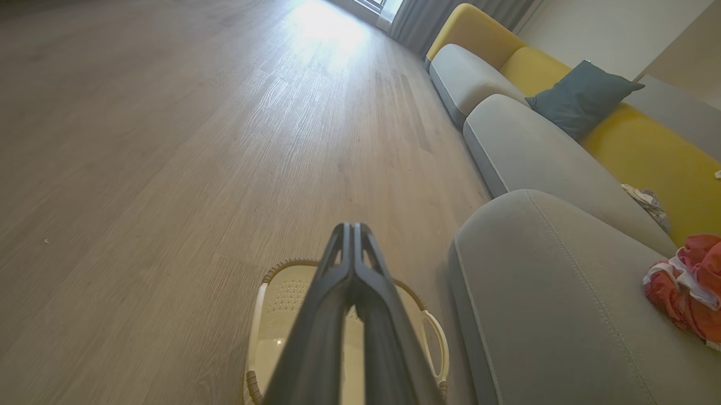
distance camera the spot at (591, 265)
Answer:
49.9cm
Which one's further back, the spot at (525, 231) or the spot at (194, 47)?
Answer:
the spot at (194, 47)
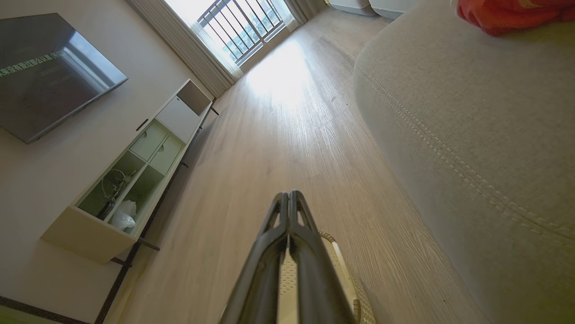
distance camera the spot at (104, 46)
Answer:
209.1cm
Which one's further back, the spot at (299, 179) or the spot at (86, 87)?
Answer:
the spot at (86, 87)
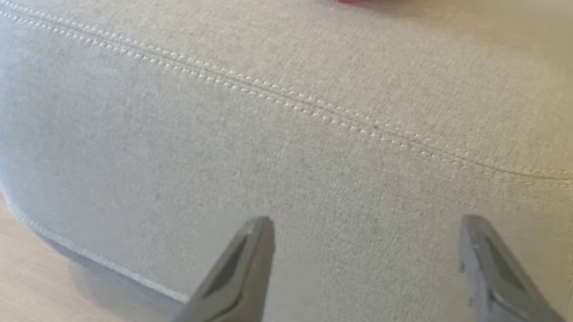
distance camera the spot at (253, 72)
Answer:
32.9cm
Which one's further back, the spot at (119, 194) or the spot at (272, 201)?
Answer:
the spot at (119, 194)
